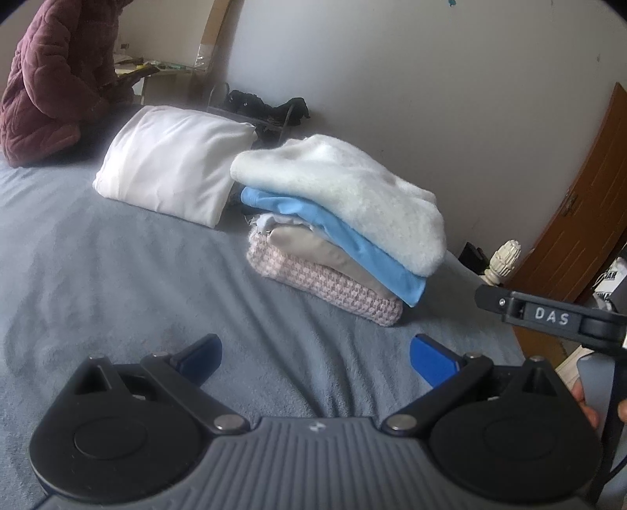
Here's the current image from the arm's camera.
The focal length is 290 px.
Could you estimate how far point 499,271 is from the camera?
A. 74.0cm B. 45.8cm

A

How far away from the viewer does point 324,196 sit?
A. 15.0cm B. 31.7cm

B

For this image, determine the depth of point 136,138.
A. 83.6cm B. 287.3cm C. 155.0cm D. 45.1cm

D

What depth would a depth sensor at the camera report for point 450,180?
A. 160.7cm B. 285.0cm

A

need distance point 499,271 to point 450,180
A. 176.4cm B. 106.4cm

B

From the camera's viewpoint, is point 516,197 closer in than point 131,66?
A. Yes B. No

B

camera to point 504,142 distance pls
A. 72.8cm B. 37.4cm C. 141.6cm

C

